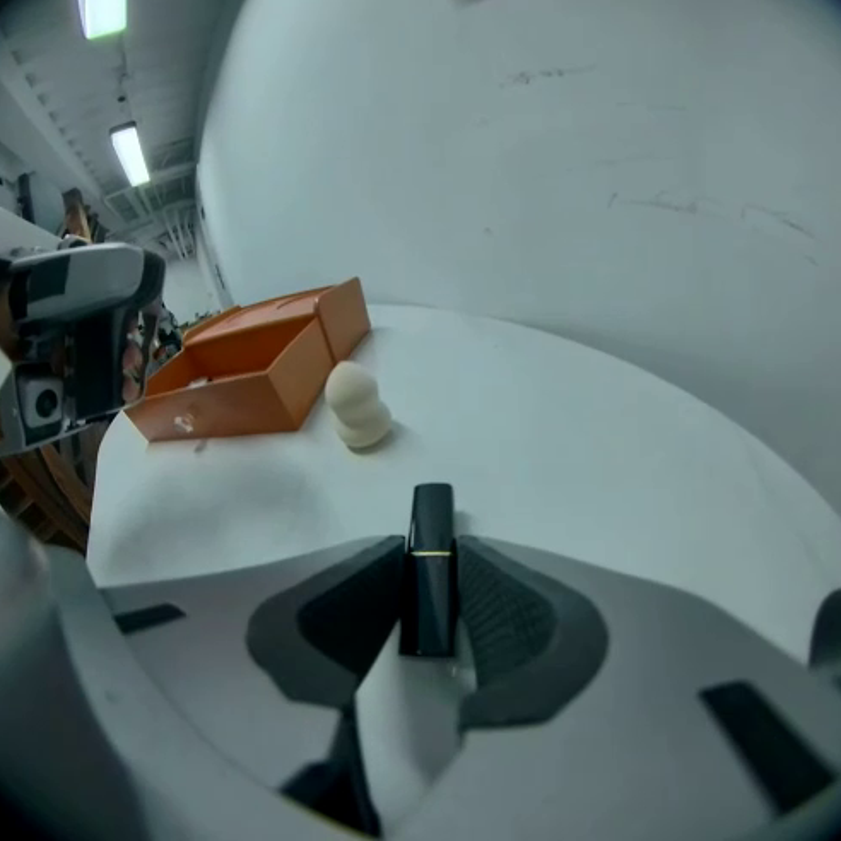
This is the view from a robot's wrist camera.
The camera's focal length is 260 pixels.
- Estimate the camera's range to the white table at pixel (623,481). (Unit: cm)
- 13.1 centimetres
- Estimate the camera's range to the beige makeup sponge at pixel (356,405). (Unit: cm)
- 15.7 centimetres
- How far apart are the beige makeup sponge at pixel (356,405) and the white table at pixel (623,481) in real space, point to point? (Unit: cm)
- 16.9 centimetres
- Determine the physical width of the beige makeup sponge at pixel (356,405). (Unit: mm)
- 31 millimetres
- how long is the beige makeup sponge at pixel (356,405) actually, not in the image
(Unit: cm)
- 5.7 centimetres
